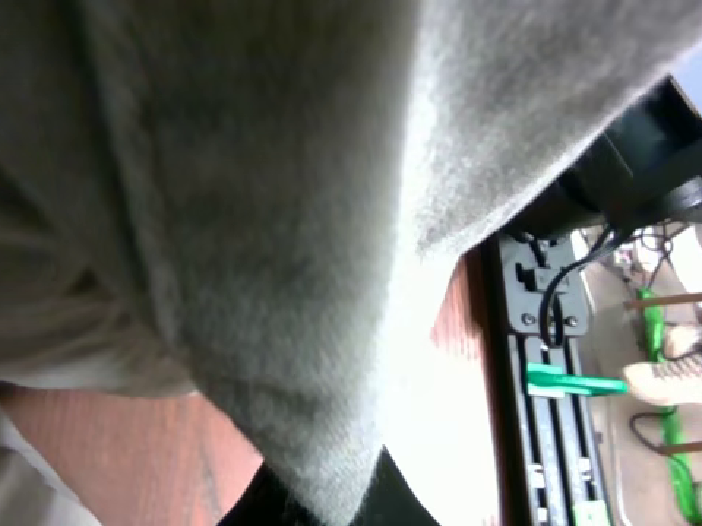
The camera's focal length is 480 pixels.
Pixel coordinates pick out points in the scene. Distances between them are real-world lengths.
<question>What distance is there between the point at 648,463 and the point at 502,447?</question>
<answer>131 centimetres</answer>
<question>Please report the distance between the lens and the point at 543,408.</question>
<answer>34 centimetres</answer>
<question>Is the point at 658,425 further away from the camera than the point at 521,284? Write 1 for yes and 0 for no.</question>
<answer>1</answer>
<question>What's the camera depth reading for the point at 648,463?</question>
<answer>135 centimetres</answer>
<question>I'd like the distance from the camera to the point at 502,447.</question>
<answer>34 centimetres</answer>
